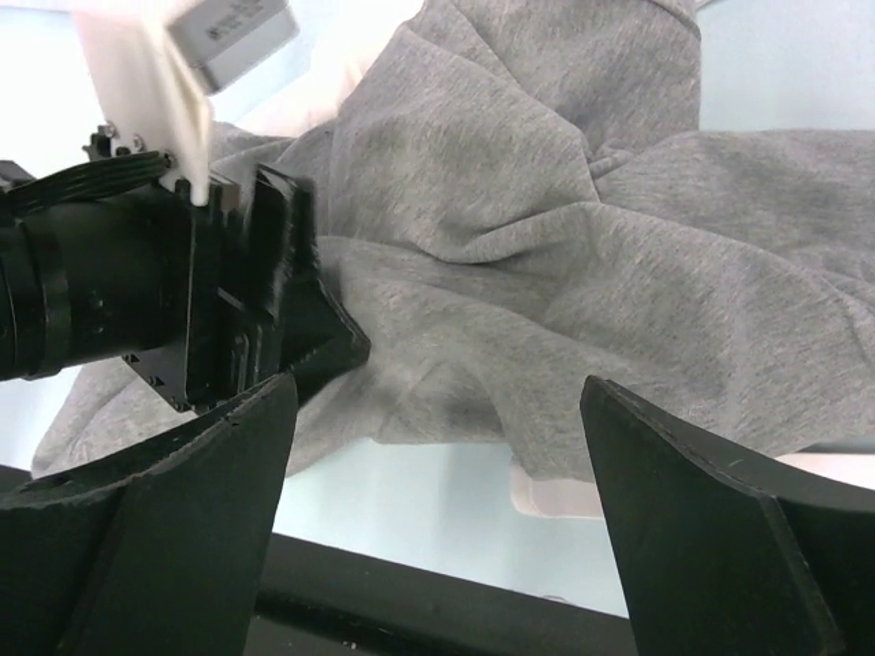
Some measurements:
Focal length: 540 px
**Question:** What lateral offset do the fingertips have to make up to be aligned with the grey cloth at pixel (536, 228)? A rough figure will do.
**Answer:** right by 4 cm

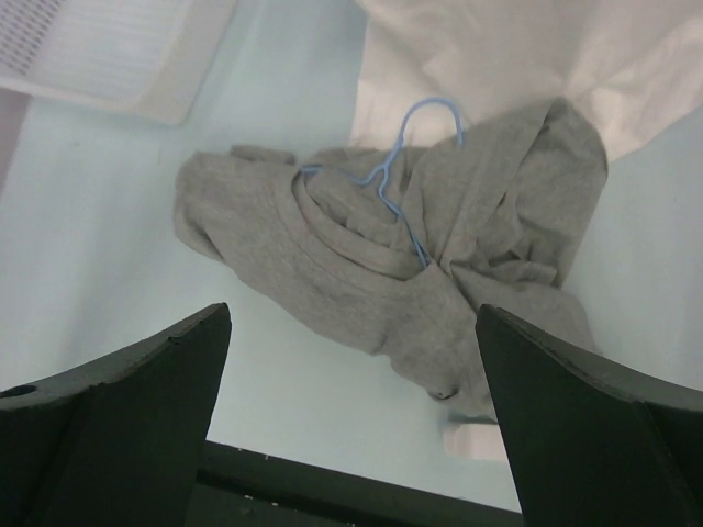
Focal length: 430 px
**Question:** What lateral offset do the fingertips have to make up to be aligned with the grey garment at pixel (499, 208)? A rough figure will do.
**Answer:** right by 13 cm

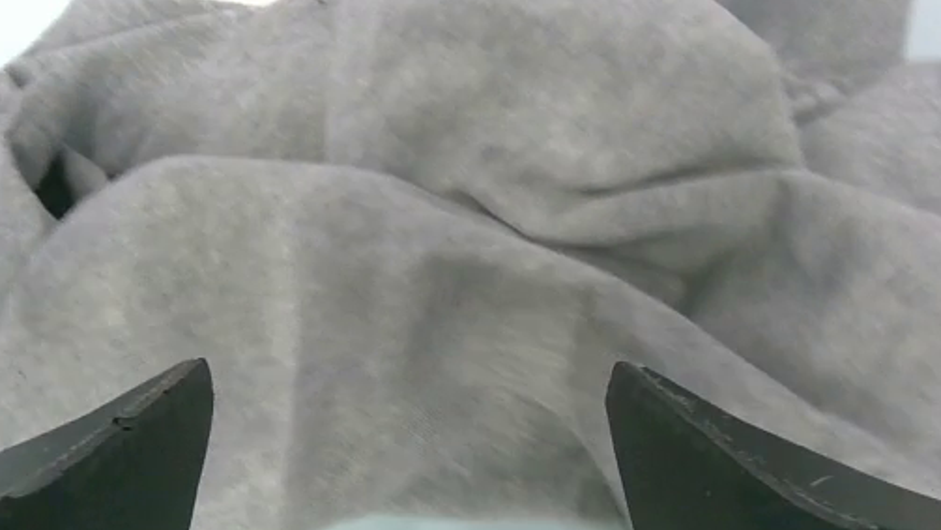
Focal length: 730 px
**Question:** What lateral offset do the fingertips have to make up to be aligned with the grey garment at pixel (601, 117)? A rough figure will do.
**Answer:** right by 5 cm

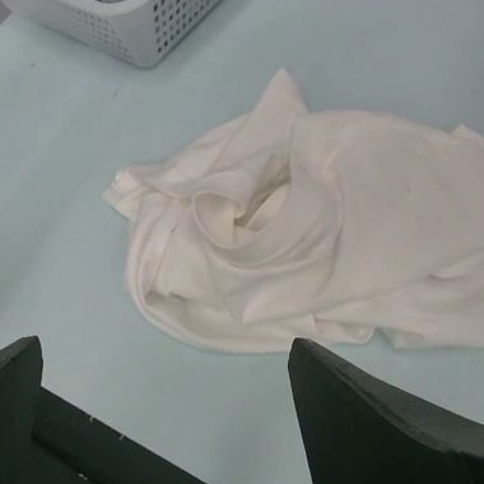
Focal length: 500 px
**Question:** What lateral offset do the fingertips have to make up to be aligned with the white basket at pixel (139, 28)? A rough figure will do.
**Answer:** left by 3 cm

